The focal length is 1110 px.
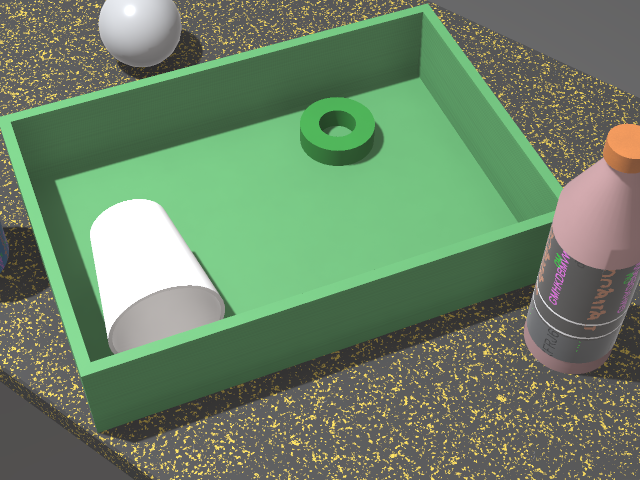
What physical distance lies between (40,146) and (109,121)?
0.060m

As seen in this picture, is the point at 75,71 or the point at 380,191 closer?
the point at 380,191

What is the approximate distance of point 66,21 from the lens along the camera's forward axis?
3.505 ft

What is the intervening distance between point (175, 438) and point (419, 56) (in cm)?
42.3

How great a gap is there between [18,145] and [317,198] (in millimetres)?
248

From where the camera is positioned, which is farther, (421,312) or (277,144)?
(277,144)

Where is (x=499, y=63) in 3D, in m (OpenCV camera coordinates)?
(0.168, -0.165, 1.036)

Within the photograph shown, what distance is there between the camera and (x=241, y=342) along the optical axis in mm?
774

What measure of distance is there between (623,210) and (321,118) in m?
0.338

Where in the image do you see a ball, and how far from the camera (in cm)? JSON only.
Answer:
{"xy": [140, 30], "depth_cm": 97.4}

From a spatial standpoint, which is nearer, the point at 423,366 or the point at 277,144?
the point at 423,366

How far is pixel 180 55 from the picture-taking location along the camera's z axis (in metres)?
1.039

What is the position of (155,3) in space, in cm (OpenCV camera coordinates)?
(-14.5, -20.9, 97.9)

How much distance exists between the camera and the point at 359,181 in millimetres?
938

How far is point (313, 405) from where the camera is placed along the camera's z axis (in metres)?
0.804

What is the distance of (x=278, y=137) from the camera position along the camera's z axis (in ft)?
3.180

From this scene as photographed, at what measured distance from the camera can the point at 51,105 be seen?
889 mm

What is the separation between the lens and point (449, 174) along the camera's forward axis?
944mm
